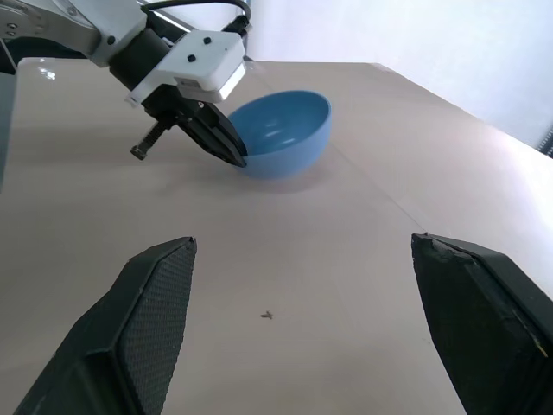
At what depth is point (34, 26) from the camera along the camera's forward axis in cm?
24.3

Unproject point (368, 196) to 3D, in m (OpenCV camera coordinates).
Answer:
(0.109, -0.012, 0.387)

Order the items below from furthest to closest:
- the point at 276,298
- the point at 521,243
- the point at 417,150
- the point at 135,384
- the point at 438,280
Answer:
1. the point at 417,150
2. the point at 521,243
3. the point at 276,298
4. the point at 438,280
5. the point at 135,384

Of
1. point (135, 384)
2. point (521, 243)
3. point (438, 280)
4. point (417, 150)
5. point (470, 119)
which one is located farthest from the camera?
point (470, 119)

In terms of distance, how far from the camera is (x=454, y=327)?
0.252ft

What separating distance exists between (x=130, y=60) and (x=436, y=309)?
0.922 feet

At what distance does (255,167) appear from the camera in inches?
13.99

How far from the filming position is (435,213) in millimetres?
385

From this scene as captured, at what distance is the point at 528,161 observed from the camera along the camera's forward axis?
53.2 centimetres

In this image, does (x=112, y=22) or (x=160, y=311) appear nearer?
(x=160, y=311)

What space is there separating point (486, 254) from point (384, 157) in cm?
40.7

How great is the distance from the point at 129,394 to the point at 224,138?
0.949 ft

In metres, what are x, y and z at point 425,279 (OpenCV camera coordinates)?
(0.041, 0.019, 0.091)

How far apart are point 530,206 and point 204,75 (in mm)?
429

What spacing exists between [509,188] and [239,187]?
1.211ft

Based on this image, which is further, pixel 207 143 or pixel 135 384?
pixel 207 143

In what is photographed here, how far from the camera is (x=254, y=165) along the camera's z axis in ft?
1.162

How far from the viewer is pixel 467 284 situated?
7.2cm

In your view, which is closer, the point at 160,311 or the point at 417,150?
the point at 160,311

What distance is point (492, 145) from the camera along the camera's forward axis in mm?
557

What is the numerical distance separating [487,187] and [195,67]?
1.320ft

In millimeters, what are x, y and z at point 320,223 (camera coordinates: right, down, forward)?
(47, 16, 336)

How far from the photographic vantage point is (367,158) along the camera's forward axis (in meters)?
0.449
